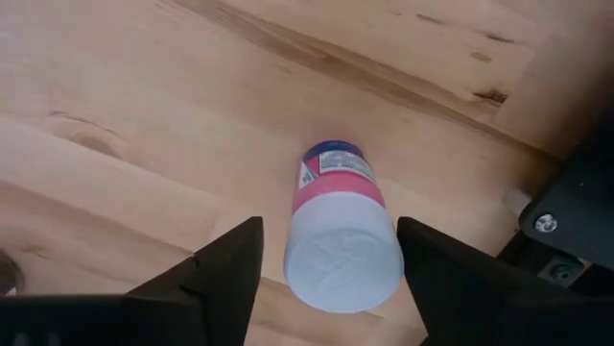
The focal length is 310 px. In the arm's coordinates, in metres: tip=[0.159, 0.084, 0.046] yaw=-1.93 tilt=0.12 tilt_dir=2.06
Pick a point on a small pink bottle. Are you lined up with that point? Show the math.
Small pink bottle: at (337, 227)
Spot straight below the gripper: (334, 228)
Error right in the image ~ 0.000 m
Error up in the image ~ 0.011 m
Image right, in the arm's axes = (cos(yaw), sin(yaw)) = (cos(-1.93), sin(-1.93)) = (-0.352, -0.936)
Image up, in the arm's axes = (-sin(yaw), cos(yaw)) = (0.936, -0.352)
Move = error right * image right + error up * image up = 0.000 * (-0.352, -0.936) + 0.011 * (0.936, -0.352) = (0.010, -0.004) m
Target = tip + move = (0.159, 0.084) + (0.010, -0.004) = (0.169, 0.080) m
Distance to move = sqrt(0.010**2 + (-0.004)**2) = 0.011 m
Lined up (within 0.02 m)? 0.011 < 0.02, so yes
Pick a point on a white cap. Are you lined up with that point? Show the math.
White cap: at (342, 252)
Spot straight below the gripper: (334, 228)
Error right in the image ~ 0.002 m
Error up in the image ~ 0.004 m
Image right, in the arm's axes = (cos(yaw), sin(yaw)) = (cos(-1.93), sin(-1.93)) = (-0.352, -0.936)
Image up, in the arm's axes = (-sin(yaw), cos(yaw)) = (0.936, -0.352)
Move = error right * image right + error up * image up = 0.002 * (-0.352, -0.936) + 0.004 * (0.936, -0.352) = (0.003, -0.003) m
Target = tip + move = (0.159, 0.084) + (0.003, -0.003) = (0.162, 0.081) m
Distance to move = sqrt(0.003**2 + (-0.003)**2) = 0.004 m
Lined up (within 0.02 m)? 0.004 < 0.02, so yes
